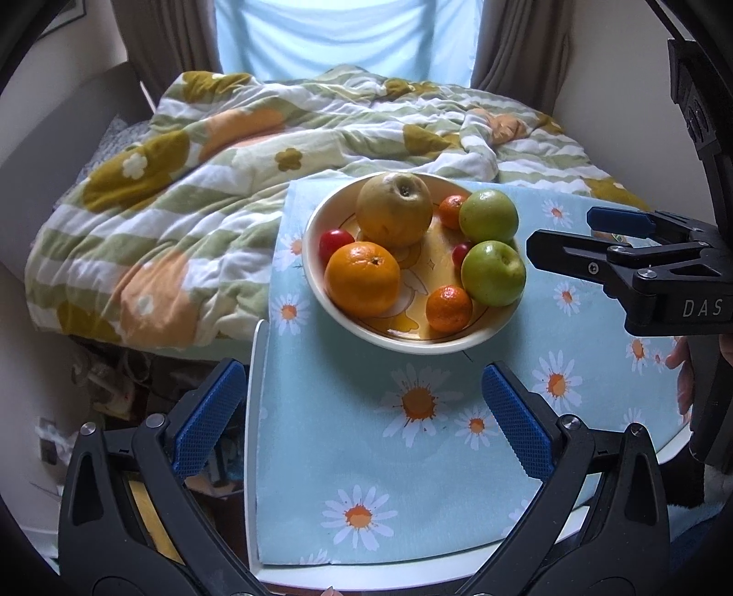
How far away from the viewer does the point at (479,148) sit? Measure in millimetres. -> The point at (479,148) sits 594 millimetres from the camera.
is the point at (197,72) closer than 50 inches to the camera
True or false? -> True.
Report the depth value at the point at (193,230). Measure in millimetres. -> Measured from the camera, the point at (193,230) is 541 millimetres away.
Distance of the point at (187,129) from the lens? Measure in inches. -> From where the picture was taken, the point at (187,129) is about 22.4 inches away.
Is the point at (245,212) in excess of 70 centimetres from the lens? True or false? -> False.
